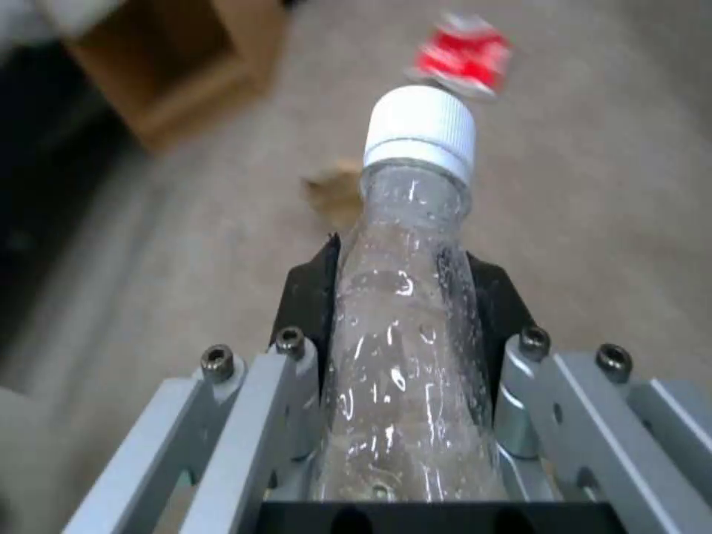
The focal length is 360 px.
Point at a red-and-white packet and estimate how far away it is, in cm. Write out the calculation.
Position in the image: (466, 56)
Edges: (428, 42), (507, 68)
Size in pixels = sqrt((507 - 428)**2 + (68 - 42)**2) = 83 px
Real size ~ 14.3 cm
Depth = focal length * real size / size in pixels = 360 * 14.3 / 83 = 62.0 cm
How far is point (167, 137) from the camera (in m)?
1.015
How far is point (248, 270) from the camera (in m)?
0.595
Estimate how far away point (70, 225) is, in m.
1.051
